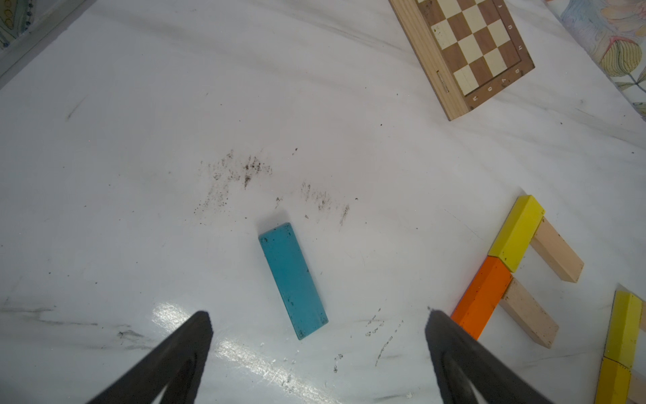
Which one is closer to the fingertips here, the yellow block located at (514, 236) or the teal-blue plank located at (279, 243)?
teal-blue plank

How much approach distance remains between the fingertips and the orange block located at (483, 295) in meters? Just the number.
0.111

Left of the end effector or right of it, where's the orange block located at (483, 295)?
right

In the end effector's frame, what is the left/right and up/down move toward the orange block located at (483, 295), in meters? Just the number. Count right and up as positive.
0.176, -0.111

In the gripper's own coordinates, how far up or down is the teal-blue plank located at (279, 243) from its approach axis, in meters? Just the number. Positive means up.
-0.032

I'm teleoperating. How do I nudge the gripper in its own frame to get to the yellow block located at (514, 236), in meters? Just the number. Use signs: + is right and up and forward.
0.226, -0.069, 0.153

